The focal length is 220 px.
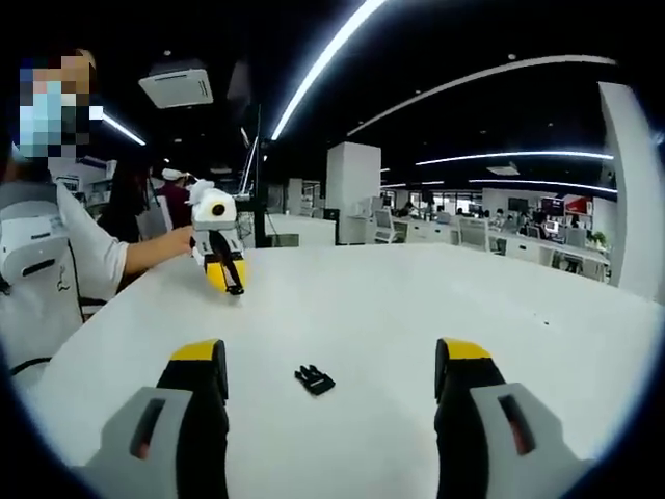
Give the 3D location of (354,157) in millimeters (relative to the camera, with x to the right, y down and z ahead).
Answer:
(540, -2156, 4894)

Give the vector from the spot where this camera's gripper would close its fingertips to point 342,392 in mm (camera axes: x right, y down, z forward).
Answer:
(-4, 54, 12)

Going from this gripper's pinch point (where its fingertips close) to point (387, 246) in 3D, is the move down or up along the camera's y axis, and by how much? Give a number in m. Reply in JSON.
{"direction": "up", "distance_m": 0.059}

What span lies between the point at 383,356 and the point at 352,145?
5346 millimetres

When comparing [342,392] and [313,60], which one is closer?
[342,392]

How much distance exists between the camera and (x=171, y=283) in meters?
0.328

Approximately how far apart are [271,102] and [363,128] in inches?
79.77

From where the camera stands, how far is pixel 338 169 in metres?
5.080

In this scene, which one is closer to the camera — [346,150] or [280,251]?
[280,251]

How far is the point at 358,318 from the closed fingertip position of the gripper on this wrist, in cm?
13.8

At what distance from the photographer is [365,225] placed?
184.39 inches

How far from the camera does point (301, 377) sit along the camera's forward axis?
151 millimetres

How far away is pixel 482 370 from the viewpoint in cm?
6.3

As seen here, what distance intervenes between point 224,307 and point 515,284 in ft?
1.856

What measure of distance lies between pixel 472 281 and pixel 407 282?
0.501 feet

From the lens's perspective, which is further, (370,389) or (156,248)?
(156,248)

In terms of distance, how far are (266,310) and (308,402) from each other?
0.163 metres

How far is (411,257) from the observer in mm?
628

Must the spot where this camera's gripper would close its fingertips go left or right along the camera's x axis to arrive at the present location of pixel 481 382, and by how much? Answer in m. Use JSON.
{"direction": "right", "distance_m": 0.045}

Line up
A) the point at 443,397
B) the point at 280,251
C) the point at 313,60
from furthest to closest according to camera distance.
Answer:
the point at 313,60 > the point at 280,251 > the point at 443,397

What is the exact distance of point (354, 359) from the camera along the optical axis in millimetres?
182

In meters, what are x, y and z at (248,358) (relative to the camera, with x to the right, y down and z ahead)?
(-0.077, 0.101, 0.173)

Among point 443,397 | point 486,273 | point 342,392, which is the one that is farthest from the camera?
point 486,273

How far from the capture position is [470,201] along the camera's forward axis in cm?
451.2

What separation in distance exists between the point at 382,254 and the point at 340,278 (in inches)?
11.32

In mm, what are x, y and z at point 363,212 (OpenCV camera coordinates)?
(682, -779, 4753)

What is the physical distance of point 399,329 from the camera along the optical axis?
23.4 cm
